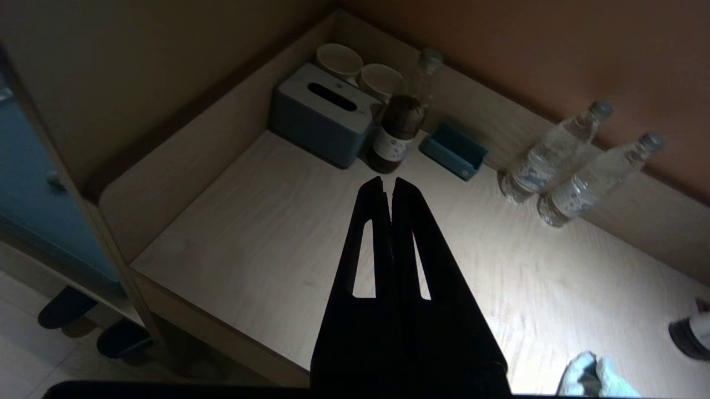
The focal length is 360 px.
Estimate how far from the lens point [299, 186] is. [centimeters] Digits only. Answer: 58.5
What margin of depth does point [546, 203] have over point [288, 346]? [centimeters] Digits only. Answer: 24.9
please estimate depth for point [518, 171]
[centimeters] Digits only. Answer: 67.3
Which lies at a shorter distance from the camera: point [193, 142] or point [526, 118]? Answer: point [193, 142]
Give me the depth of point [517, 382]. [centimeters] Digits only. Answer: 50.2
